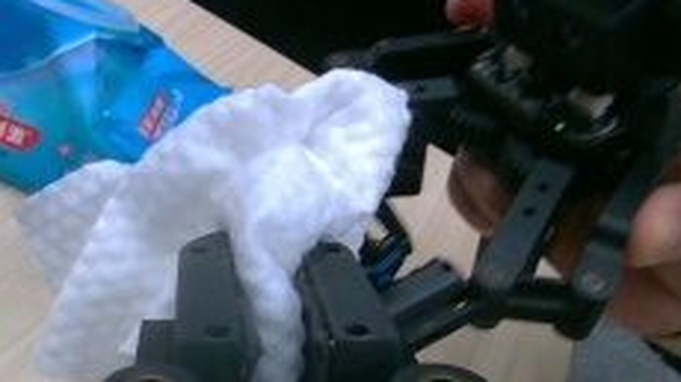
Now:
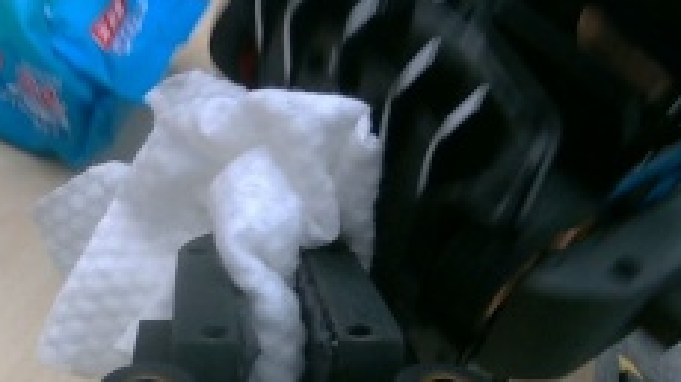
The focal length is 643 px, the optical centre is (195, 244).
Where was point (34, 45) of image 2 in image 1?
[96, 140]
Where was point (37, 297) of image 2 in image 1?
hidden
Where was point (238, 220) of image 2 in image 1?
moved
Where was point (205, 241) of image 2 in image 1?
moved
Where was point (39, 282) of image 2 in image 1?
hidden
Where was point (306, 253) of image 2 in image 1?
moved
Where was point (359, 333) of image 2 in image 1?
on the gripper
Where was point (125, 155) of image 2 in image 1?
hidden
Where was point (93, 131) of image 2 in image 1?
hidden
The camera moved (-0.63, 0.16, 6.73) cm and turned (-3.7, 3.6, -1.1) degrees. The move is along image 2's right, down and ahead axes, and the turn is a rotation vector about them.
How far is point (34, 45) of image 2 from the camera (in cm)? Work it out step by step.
In image 1: (96, 140)
Lens distortion: small
Corrected for the turn = (96, 140) rotated by (3.7, -3.6, 1.1) degrees = (55, 93)
Parallax in y = 93 − 45 = 48 px
Pixels from centre = 93 − 244 = -151 px
Depth = (focal length × move down − pixels from centre × move ahead) ÷ parallax = (643 × 0.16 − (-151) × 6.73) ÷ 48 = (102.88 − (-1016.23)) ÷ 48 = 1119.11 ÷ 48 = 23.3 cm
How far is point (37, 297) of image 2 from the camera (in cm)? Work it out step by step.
In image 1: hidden, so can't triangulate
Depth ≈ 21.7 cm
